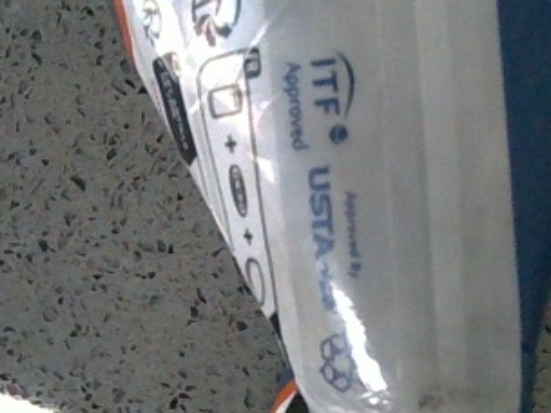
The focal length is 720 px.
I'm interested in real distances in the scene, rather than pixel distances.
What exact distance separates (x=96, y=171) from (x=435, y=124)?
12.0 cm

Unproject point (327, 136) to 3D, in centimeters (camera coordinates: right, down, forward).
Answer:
(0.4, -0.6, 6.2)

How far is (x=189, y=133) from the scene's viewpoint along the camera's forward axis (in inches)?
2.83

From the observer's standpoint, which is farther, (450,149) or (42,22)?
(42,22)

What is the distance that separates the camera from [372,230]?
0.061m

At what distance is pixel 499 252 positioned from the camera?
0.197 ft

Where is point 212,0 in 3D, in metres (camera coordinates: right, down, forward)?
(-0.006, -0.019, 0.067)

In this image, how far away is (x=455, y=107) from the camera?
2.35 inches

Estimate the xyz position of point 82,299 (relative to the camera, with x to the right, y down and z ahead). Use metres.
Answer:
(-0.045, 0.022, 0.170)

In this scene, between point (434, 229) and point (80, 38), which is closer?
point (434, 229)

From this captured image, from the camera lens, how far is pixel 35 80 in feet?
0.555

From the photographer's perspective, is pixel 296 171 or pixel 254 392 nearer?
pixel 296 171

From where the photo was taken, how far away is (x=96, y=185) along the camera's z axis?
0.168m

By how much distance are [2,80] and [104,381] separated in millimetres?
74

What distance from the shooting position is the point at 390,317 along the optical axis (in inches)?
2.41

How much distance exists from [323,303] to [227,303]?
0.325 feet

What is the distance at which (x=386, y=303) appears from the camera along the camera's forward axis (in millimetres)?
61

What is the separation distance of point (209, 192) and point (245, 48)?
0.59 inches

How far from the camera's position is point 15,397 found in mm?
177

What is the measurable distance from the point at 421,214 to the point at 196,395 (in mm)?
117
